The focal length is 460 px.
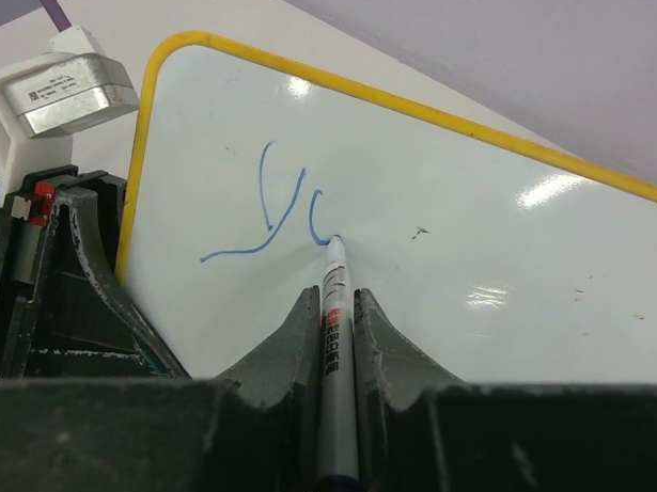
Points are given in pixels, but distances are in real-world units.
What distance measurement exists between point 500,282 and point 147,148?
6.70 inches

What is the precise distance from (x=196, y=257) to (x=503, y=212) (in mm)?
144

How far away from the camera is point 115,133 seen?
0.475 metres

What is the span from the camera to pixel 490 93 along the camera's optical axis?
1.868 ft

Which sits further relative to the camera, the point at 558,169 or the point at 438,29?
the point at 438,29

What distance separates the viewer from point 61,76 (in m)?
0.189

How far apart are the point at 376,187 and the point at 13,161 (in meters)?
0.151

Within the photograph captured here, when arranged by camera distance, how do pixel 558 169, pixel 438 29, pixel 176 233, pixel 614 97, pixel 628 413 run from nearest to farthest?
1. pixel 628 413
2. pixel 558 169
3. pixel 176 233
4. pixel 614 97
5. pixel 438 29

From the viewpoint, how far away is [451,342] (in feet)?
0.696

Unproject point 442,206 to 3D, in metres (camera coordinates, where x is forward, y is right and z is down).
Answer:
(0.200, 0.050, -0.017)

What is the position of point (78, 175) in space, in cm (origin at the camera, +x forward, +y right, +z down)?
(23.8, -12.7, -3.6)

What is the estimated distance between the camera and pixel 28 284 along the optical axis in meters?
0.207

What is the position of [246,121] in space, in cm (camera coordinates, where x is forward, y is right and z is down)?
(20.3, -3.6, -5.5)

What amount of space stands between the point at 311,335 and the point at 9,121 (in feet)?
0.538

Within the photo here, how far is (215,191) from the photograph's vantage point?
0.704ft

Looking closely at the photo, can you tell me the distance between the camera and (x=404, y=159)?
0.198 meters

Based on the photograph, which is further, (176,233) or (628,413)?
(176,233)

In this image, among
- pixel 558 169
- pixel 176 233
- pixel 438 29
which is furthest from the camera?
pixel 438 29

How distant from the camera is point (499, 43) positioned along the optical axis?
0.523m

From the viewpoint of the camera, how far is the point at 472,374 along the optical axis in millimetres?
213

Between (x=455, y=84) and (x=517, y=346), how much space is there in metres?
0.464

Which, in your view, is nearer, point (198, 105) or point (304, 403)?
point (304, 403)

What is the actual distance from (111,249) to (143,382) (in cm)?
23.1
